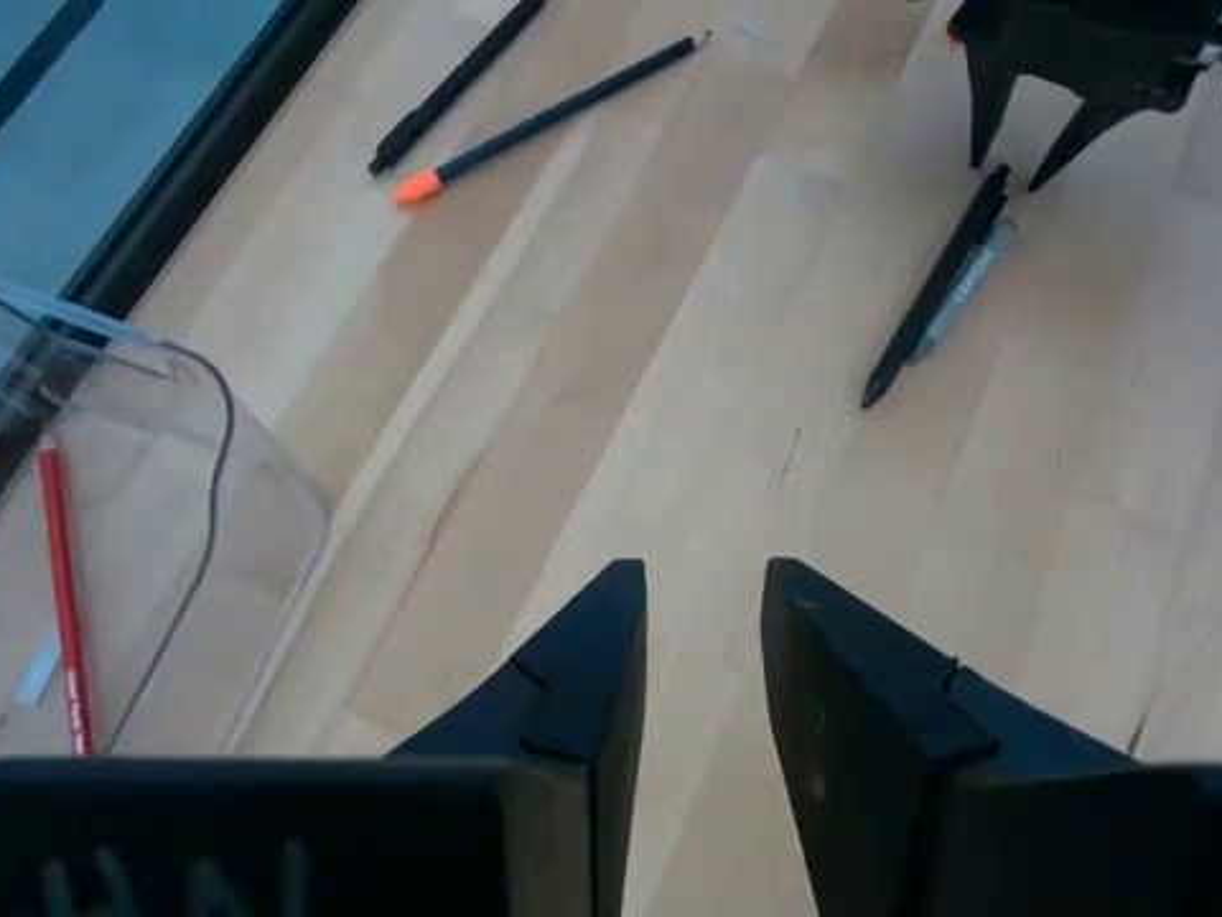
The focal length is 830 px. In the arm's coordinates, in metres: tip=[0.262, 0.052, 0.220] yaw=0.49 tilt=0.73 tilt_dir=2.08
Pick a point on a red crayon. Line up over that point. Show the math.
Red crayon: at (62, 584)
Going straight down, the gripper lands at: (667, 734)
Gap right in the picture ≈ -0.258 m
Gap up in the picture ≈ 0.060 m
Picture right, in the arm's axes = (cos(yaw), sin(yaw)) = (cos(0.49), sin(0.49)) = (0.882, 0.471)
Picture up, in the arm's axes = (-sin(yaw), cos(yaw)) = (-0.471, 0.882)
Move = gap right × picture right + gap up × picture up = -0.258 × (0.882, 0.471) + 0.060 × (-0.471, 0.882) = (-0.256, -0.069) m
Target = tip + move = (0.262, 0.052) + (-0.256, -0.069) = (0.006, -0.017) m
Length of the move = √((-0.256)² + (-0.069)²) = 0.265 m
Lined up to begin with (within 0.02 m)? 0.265 ≥ 0.02, so no
